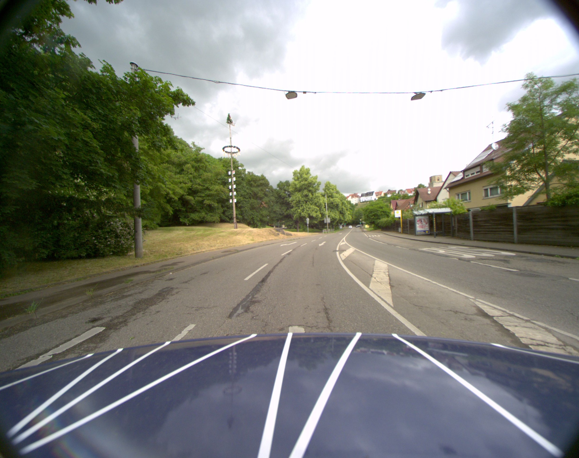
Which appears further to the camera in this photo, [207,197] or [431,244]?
[207,197]

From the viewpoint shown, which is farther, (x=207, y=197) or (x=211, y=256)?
(x=207, y=197)

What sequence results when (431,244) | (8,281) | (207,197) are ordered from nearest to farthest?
(8,281)
(431,244)
(207,197)

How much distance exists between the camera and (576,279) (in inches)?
222

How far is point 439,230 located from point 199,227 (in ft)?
108

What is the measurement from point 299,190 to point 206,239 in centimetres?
3018

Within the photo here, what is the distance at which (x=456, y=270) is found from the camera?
749 cm

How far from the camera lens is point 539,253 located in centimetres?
891

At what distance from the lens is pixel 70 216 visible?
6.70 meters

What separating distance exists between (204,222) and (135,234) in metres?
34.2

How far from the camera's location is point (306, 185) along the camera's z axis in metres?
44.1

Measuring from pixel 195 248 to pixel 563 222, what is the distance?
795 inches

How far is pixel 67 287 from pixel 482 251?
1772 centimetres

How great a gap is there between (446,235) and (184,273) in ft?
74.5

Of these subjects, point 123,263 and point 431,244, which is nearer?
point 123,263

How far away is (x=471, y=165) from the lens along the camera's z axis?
90.0ft

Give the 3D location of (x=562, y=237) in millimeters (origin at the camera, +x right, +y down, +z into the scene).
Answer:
(12451, 290, 9300)

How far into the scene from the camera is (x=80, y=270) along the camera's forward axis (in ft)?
26.5

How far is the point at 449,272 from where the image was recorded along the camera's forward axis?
7191 mm

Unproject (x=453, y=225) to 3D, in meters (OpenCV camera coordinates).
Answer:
(14.27, -0.47, 17.85)

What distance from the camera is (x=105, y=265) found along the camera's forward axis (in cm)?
916

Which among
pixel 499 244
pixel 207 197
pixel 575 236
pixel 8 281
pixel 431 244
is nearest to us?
pixel 8 281

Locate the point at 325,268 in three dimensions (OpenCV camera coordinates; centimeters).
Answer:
(143, 152, 839)
